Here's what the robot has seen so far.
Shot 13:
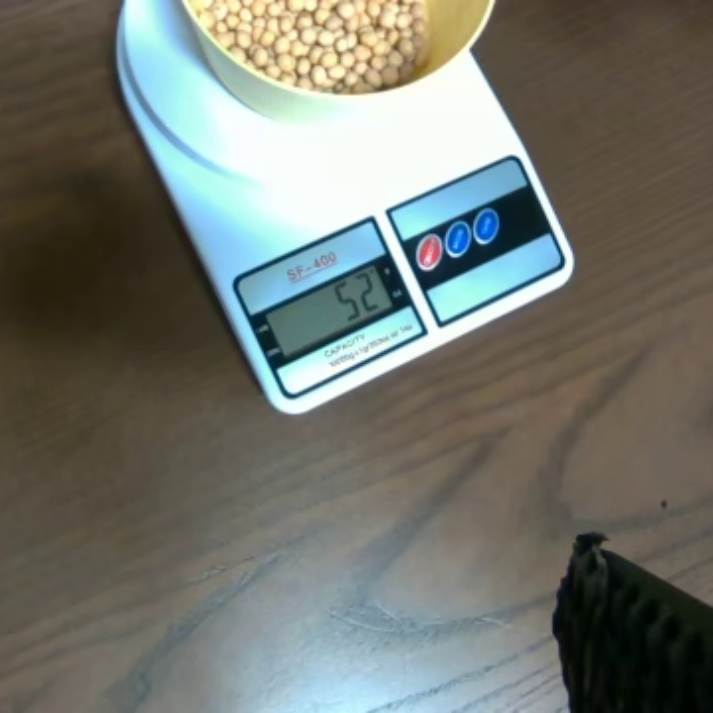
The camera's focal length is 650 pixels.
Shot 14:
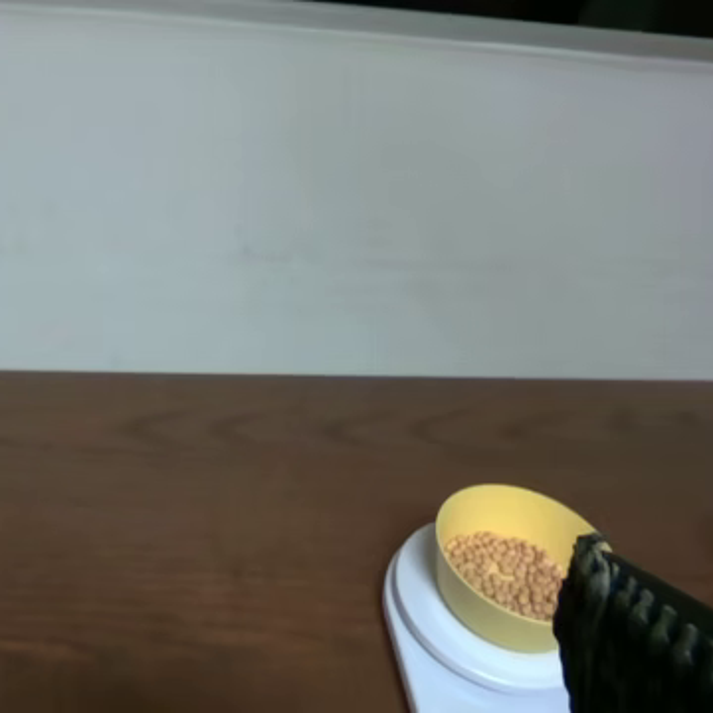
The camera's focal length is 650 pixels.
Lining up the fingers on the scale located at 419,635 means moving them 9.9 centimetres to the right and 27.3 centimetres down.
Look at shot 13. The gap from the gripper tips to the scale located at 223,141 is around 20.6 centimetres.
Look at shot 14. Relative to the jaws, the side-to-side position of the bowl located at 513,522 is 18.1 centimetres to the right.
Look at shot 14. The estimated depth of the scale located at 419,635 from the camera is 41.7 centimetres.
